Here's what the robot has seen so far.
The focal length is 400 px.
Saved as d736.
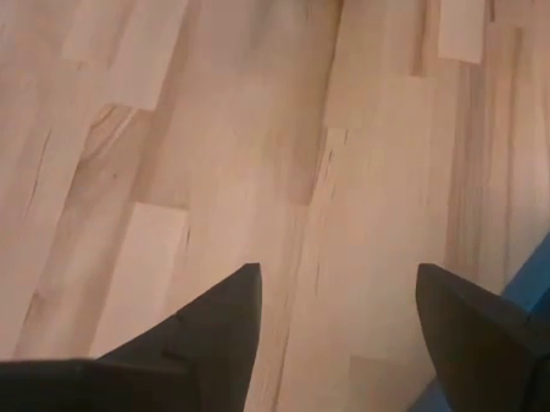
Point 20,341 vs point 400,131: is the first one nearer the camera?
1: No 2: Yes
2: Yes
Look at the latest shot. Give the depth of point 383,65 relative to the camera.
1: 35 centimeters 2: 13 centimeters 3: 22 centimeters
1: 35 centimeters
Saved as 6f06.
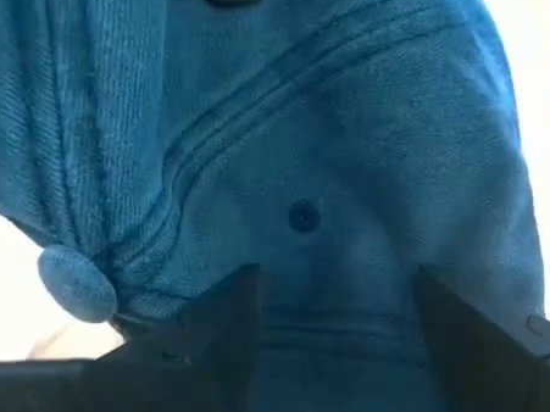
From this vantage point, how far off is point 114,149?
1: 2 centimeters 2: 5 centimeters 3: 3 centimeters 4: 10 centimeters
4: 10 centimeters
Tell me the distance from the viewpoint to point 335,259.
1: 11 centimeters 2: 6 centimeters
1: 11 centimeters
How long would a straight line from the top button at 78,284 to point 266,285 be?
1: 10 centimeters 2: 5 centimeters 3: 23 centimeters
2: 5 centimeters
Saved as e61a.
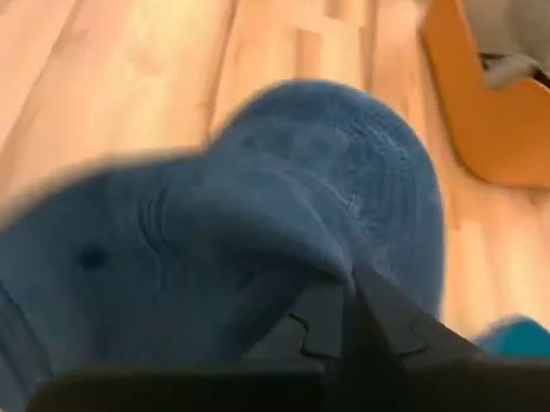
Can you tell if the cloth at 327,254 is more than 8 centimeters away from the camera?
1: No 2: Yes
2: Yes
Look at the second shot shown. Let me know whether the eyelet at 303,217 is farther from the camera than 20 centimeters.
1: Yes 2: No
2: No
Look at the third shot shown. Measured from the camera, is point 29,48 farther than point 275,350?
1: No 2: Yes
2: Yes
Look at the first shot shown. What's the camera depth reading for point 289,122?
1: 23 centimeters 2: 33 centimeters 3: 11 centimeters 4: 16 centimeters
2: 33 centimeters
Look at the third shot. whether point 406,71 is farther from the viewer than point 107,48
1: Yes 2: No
1: Yes
